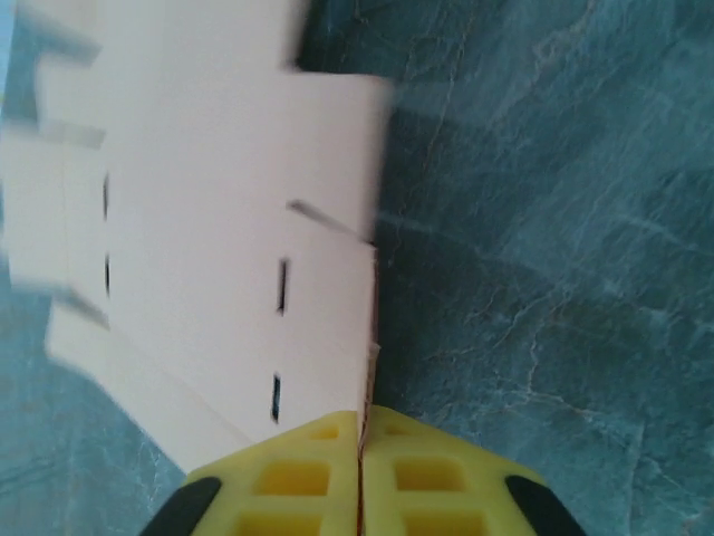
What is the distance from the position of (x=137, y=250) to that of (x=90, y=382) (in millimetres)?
120

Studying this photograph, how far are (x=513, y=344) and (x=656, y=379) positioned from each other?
0.03m

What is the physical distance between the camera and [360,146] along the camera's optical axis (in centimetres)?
13.1

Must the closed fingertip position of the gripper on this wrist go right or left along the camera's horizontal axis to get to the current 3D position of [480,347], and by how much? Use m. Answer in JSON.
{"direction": "right", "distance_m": 0.031}

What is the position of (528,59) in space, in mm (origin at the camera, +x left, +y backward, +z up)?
(-40, -103, 49)

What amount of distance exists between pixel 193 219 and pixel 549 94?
0.14 m

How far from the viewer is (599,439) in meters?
0.10

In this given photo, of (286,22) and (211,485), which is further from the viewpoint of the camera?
(286,22)

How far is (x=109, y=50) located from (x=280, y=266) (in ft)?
0.53

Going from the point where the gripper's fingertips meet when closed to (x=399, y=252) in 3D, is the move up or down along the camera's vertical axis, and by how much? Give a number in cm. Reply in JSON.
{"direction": "up", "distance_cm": 3.9}

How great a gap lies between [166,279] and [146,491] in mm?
130

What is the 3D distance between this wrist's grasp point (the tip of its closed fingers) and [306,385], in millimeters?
62

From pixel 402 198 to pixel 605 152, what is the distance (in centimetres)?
5.3

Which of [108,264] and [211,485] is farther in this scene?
[108,264]

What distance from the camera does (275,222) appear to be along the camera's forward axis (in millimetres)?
155

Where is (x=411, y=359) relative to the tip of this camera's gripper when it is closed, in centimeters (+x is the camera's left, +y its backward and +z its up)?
(-1.4, -3.6, 0.7)

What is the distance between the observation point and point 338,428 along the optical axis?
0.263ft

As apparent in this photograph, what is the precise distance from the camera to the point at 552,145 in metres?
0.10

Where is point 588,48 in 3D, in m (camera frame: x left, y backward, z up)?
(-0.050, -0.095, 0.048)

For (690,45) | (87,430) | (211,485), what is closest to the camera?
(211,485)

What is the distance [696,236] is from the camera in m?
0.09

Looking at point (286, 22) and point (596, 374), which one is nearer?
point (596, 374)

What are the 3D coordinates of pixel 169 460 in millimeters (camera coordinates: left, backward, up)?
(100, -224, -102)

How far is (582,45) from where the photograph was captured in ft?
0.31

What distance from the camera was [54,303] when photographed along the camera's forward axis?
0.975 feet

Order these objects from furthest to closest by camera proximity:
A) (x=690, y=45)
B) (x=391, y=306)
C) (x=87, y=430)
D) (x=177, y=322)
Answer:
(x=87, y=430), (x=177, y=322), (x=391, y=306), (x=690, y=45)

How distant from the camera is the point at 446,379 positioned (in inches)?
4.83
